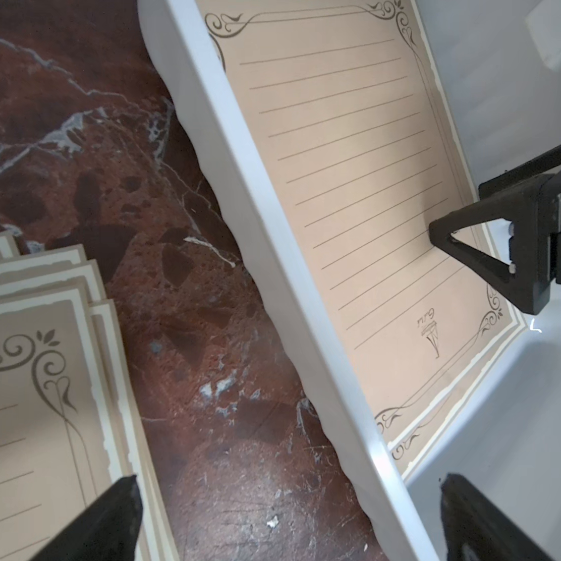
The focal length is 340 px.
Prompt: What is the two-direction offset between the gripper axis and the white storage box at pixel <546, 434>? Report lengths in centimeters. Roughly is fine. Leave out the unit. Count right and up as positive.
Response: [18, -10]

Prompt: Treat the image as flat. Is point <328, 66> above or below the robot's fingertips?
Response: above

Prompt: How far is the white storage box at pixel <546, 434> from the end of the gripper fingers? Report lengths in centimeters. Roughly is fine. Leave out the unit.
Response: 23

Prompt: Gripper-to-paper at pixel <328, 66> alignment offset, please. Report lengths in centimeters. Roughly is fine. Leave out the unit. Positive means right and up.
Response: [2, 11]

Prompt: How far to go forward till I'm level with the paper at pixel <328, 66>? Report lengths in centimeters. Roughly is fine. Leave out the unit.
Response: 18

